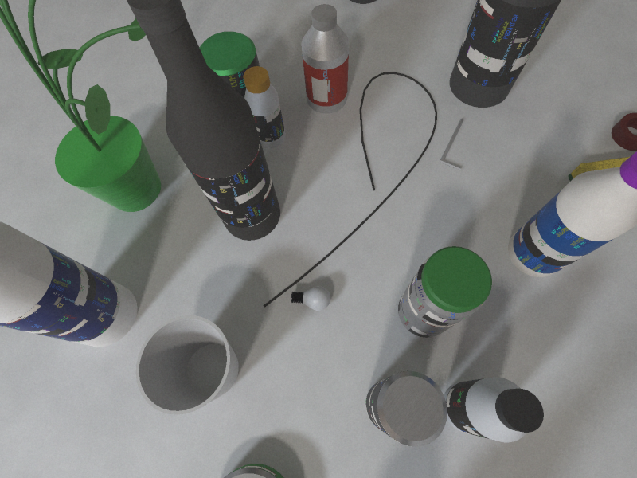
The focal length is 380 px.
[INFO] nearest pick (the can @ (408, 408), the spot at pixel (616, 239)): the can @ (408, 408)
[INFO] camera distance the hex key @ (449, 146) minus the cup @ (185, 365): 10.0 centimeters
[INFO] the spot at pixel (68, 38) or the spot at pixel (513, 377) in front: the spot at pixel (513, 377)
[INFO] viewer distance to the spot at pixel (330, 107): 55.7 centimeters
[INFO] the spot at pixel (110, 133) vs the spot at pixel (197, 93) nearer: the spot at pixel (197, 93)
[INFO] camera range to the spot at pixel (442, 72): 59.0 centimeters
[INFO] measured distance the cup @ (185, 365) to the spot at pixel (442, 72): 54.5 centimeters
